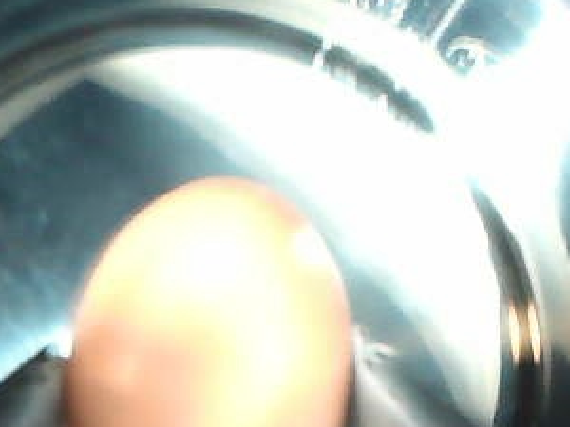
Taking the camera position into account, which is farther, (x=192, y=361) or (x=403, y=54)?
(x=403, y=54)

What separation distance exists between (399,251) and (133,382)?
7.4 centimetres

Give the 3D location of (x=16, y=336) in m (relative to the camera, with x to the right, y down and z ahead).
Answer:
(-0.053, 0.024, 0.166)

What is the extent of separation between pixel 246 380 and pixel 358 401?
0.02 meters

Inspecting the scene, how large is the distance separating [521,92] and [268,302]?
0.07 metres

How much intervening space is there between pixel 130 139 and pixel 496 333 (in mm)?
80

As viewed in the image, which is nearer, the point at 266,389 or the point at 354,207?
the point at 266,389

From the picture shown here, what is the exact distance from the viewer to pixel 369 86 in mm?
169

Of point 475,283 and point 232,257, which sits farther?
point 475,283

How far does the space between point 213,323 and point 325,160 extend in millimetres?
68

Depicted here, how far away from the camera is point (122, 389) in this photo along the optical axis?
11.0cm

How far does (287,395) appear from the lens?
0.364 feet

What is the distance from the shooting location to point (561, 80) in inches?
5.63

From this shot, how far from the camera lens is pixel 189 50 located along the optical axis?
168mm

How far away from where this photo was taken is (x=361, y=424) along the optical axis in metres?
0.12

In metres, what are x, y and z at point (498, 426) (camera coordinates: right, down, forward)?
(0.040, 0.040, 0.165)

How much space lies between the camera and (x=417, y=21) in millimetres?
153

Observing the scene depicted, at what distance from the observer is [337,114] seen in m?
0.17

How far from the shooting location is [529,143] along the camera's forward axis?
15.4 centimetres

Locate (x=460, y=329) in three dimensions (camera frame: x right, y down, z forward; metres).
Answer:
(0.033, 0.022, 0.166)
